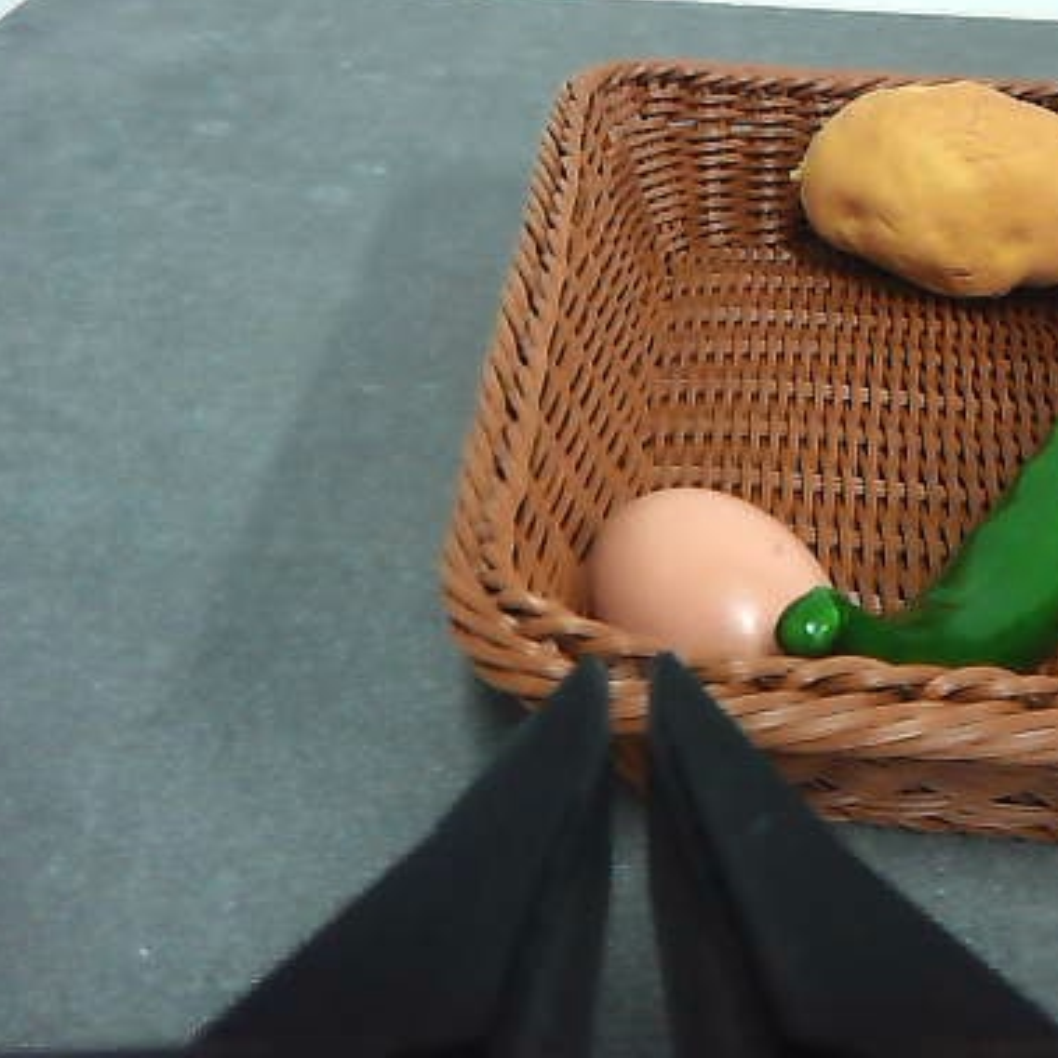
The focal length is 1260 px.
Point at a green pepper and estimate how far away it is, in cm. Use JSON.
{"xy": [1051, 548], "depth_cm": 26.9}
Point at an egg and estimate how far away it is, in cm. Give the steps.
Position in the image: (699, 570)
Edges: (600, 528), (783, 610)
Apparent span = sqrt((783 - 600)**2 + (610 - 528)**2) = 201 px
Physical span ~ 4.0 cm
Distance from the camera = focal length * physical span / apparent span = 1260 * 4.0 / 201 = 25.1 cm
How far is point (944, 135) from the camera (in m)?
0.373
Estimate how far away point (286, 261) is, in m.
0.426
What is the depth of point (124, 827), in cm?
23.9
